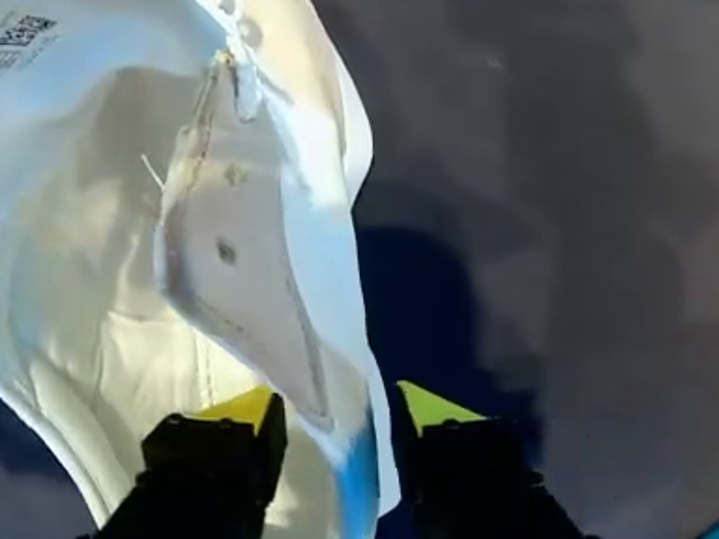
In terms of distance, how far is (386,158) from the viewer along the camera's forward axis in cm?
16.1

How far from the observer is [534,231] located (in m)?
0.158

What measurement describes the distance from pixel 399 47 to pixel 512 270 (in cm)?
11.2

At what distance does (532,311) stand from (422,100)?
0.104m

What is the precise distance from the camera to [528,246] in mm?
158

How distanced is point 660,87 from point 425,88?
0.139 meters

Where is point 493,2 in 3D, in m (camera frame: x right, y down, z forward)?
(0.070, -0.132, 0.157)

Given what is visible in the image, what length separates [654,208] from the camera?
155 mm

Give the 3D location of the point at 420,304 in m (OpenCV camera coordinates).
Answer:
(0.025, 0.014, 0.161)

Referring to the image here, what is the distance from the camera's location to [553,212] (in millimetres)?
158

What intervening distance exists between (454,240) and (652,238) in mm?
105

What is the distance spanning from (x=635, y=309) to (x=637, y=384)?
39 millimetres

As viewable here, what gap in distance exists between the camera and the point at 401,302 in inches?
6.37

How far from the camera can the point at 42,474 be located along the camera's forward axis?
0.173 m

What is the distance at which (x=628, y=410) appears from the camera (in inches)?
6.14

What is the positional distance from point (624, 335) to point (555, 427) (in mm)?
54

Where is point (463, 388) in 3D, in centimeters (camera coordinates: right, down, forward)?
(4.5, 5.2, 16.1)

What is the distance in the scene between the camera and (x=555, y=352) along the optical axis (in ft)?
0.519
